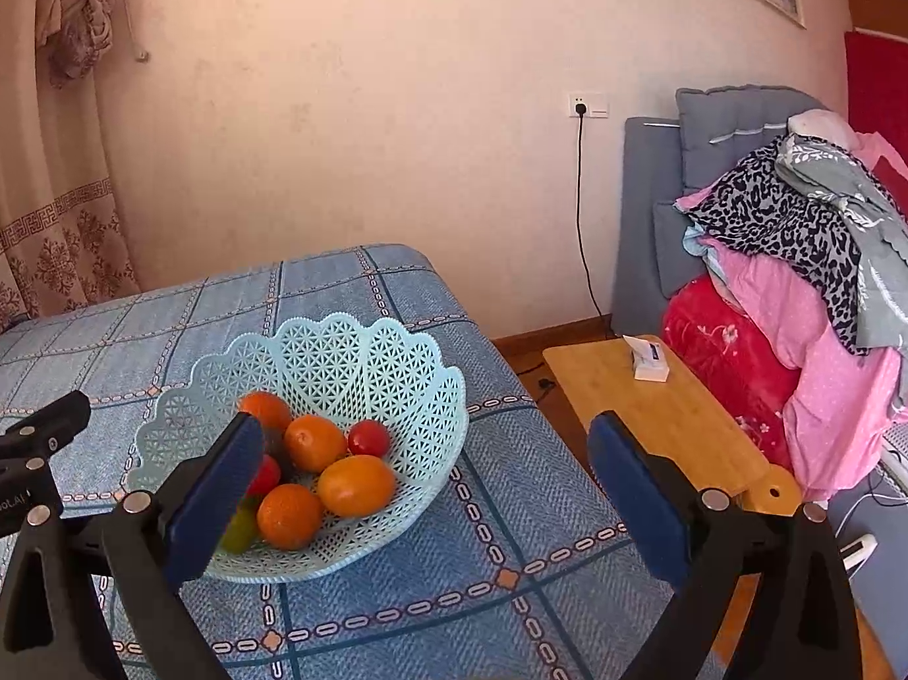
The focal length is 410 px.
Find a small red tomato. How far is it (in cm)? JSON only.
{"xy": [366, 437], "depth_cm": 23.8}
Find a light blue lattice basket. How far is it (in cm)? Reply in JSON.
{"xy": [344, 372], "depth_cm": 30.4}
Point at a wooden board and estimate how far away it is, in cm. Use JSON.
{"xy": [674, 417], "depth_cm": 78.6}
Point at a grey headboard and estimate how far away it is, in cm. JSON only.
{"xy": [674, 158], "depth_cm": 117.5}
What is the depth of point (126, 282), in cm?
103.2
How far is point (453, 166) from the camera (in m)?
1.19
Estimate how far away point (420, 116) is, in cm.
109.7
